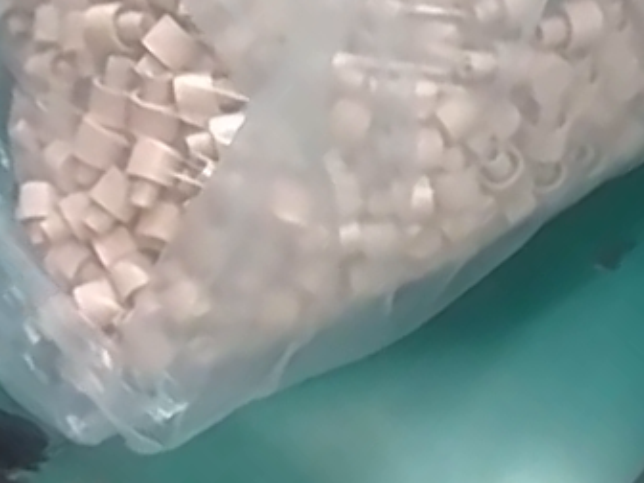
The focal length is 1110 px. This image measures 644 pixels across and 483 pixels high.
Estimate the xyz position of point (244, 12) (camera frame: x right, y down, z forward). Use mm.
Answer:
(-23, -70, 355)

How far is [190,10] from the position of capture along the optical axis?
1.192 feet

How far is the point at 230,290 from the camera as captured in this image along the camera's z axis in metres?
0.370

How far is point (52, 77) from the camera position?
39.6 cm

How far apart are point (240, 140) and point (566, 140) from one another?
10.7 cm

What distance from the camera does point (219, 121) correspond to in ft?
1.175

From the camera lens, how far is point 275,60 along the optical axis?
1.153 feet

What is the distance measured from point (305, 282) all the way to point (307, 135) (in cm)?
5.0

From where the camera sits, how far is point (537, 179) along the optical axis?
37.3 centimetres

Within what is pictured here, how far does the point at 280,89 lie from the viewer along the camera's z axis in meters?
0.350

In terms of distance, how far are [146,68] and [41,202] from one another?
6.0 cm

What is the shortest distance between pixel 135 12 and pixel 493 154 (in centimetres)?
12.3

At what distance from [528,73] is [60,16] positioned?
159 mm

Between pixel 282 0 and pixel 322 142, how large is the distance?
0.044m

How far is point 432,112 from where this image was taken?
0.353 m

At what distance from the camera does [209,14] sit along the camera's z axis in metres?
0.360

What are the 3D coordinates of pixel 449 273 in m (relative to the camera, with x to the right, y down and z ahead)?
(0.044, 0.011, 0.382)

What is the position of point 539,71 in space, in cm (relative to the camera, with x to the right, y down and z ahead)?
(6.9, -5.3, 35.0)
